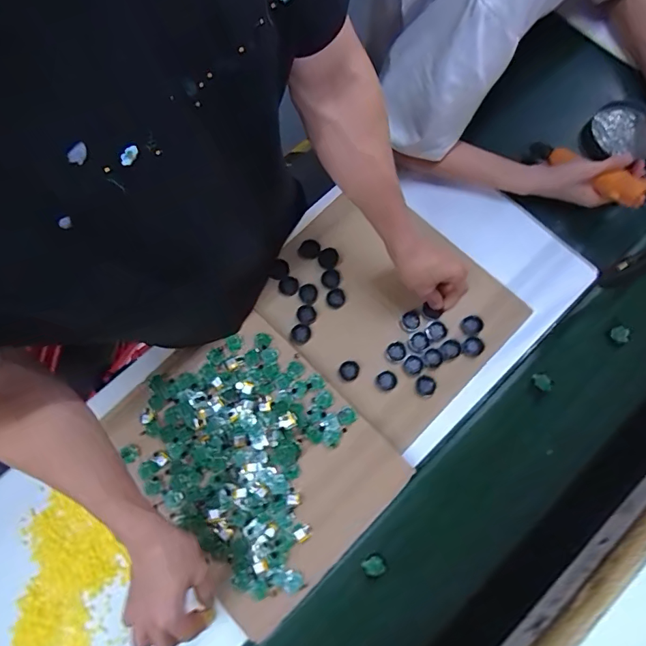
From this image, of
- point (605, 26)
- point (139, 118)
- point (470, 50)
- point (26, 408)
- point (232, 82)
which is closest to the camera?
point (139, 118)

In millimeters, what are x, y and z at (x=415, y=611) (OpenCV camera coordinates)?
(135, 420, 628)

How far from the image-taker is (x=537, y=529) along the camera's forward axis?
0.60 meters

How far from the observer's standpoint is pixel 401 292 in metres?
0.66

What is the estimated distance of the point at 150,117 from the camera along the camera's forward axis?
259 mm

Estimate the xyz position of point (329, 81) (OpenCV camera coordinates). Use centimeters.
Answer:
(0.5, -21.3, 38.1)

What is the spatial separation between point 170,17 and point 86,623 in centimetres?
69.7

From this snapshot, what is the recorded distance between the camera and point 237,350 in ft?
2.05

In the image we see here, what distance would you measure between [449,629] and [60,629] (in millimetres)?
526

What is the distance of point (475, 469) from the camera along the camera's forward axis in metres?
0.65

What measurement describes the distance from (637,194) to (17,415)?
2.601 ft

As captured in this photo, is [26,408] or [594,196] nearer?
[26,408]

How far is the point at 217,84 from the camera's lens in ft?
0.94

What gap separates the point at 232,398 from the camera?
1.968 feet

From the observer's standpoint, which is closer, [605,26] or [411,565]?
[411,565]

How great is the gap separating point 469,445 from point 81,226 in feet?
1.93

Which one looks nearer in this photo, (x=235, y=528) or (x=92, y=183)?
(x=92, y=183)

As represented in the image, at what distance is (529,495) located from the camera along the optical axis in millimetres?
610

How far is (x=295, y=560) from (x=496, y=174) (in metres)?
0.64

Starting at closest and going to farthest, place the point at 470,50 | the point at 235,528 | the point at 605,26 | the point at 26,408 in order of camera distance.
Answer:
the point at 26,408 < the point at 470,50 < the point at 235,528 < the point at 605,26

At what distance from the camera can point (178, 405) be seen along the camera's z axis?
1.984 feet

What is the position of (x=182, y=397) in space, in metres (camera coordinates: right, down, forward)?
(-0.198, 0.105, 0.608)

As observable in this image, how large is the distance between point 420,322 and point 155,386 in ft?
1.30
